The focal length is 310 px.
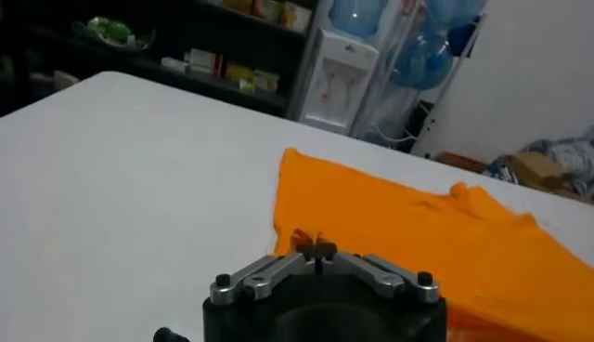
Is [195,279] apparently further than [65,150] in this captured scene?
No

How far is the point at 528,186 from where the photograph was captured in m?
1.961

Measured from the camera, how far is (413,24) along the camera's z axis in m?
1.551

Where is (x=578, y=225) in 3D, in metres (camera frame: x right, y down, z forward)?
(0.594, 0.110, 0.643)

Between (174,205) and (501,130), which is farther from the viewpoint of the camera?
(501,130)

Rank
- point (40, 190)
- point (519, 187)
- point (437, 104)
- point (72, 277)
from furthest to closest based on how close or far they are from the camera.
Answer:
point (437, 104) → point (519, 187) → point (40, 190) → point (72, 277)

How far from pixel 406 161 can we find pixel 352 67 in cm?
103.0

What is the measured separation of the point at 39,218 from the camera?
28.1 centimetres

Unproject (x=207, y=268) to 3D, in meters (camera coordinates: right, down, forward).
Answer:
(-0.088, 0.090, 0.291)

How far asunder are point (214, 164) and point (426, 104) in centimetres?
181.1

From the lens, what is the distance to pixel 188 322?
244mm

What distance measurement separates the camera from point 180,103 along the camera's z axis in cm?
56.6

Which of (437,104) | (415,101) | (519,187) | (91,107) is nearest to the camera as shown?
(91,107)

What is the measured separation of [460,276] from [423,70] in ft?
4.375

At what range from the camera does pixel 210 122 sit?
537mm

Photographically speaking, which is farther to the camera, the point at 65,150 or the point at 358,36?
the point at 358,36

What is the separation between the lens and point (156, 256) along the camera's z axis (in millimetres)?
285

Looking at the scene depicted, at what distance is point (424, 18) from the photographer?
152.9 centimetres

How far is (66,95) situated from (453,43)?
5.579ft

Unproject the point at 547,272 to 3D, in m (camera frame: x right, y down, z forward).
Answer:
(0.367, 0.146, 0.447)

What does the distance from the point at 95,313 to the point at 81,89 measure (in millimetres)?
419

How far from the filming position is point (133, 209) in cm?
32.3

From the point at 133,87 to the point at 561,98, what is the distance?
257.6 centimetres
